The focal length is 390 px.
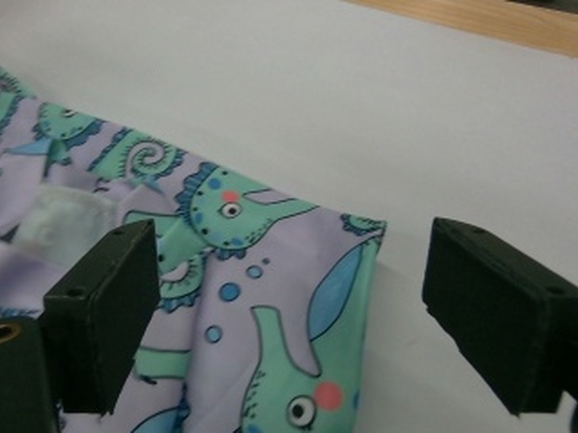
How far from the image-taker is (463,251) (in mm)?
87

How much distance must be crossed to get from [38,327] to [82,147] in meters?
0.176

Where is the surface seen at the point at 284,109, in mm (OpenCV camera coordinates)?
(-3, -65, 237)

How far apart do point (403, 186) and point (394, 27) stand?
0.487 ft

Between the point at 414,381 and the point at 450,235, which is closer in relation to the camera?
the point at 450,235

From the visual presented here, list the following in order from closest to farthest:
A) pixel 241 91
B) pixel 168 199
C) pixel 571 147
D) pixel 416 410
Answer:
pixel 416 410
pixel 168 199
pixel 571 147
pixel 241 91

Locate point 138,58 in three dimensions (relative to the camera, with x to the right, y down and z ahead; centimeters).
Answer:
(-10.9, -11.4, 27.5)

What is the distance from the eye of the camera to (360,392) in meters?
0.144

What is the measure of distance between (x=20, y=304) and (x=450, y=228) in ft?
0.538

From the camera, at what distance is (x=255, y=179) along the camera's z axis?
204 millimetres

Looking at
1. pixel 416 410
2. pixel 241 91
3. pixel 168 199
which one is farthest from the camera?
pixel 241 91

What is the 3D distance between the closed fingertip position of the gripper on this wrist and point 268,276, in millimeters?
56

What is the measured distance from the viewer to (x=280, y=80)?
9.98 inches

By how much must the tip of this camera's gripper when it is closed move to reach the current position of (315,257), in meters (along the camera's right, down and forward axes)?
(0.011, 0.011, 0.055)

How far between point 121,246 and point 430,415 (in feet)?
0.397

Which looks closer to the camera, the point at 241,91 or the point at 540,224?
the point at 540,224

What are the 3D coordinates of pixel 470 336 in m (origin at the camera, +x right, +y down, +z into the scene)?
(0.038, 0.025, 0.085)

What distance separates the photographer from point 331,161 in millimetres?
211

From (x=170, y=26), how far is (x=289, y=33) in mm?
95

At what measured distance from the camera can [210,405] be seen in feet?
0.461

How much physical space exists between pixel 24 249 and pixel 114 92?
12.9cm

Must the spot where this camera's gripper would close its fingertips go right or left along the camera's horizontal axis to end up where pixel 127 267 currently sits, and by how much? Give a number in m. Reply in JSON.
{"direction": "left", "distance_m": 0.032}

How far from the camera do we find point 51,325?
0.202ft

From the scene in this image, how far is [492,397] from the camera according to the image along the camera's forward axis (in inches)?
5.65

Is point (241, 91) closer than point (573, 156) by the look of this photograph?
No

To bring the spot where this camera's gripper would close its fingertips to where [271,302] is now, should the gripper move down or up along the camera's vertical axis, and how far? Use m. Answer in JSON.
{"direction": "down", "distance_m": 0.028}

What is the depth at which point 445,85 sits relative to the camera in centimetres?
24.6
